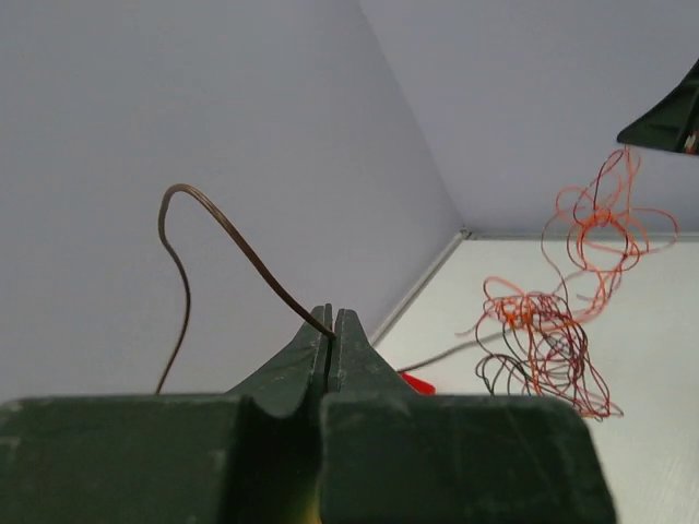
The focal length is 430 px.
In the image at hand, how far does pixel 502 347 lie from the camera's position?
0.77 metres

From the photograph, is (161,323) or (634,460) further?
(161,323)

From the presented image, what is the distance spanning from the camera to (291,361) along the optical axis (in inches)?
3.70

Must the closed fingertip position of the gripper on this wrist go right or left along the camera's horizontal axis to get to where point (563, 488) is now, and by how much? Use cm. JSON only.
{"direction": "right", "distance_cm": 2.0}

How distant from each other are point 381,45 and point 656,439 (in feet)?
2.90

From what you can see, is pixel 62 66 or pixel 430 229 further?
pixel 430 229

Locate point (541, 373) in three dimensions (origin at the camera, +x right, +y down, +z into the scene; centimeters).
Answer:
(30.4, 17.0, 68.5)

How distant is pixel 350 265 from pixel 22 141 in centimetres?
60.0

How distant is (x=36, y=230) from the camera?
0.58 meters

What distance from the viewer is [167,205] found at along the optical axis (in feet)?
2.21

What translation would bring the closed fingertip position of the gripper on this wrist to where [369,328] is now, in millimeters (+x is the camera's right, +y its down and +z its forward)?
(45, 123, 848)

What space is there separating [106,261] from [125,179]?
12.8cm

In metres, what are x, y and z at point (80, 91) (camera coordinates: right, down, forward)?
(-0.384, -0.250, 0.596)

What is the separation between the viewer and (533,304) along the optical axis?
811 mm

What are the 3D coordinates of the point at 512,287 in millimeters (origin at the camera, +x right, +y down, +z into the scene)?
(328, 40, 875)

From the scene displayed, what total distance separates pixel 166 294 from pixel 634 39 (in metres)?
0.84

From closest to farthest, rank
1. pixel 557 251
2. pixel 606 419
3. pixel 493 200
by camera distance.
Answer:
pixel 606 419 → pixel 557 251 → pixel 493 200

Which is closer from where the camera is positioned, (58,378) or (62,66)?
(62,66)

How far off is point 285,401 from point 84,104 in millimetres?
695

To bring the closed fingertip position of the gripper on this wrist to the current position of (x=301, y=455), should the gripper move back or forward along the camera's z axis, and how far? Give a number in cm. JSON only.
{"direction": "back", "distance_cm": 9.6}

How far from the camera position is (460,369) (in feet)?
2.56

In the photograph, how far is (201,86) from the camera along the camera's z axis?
70.8 cm

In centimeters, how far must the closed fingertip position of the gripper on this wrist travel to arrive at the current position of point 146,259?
62.2

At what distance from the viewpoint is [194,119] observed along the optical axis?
0.71 meters

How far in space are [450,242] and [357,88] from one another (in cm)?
46.2

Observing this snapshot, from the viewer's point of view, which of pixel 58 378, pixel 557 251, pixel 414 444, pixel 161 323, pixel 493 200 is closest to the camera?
pixel 414 444

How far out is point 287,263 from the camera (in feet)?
2.78
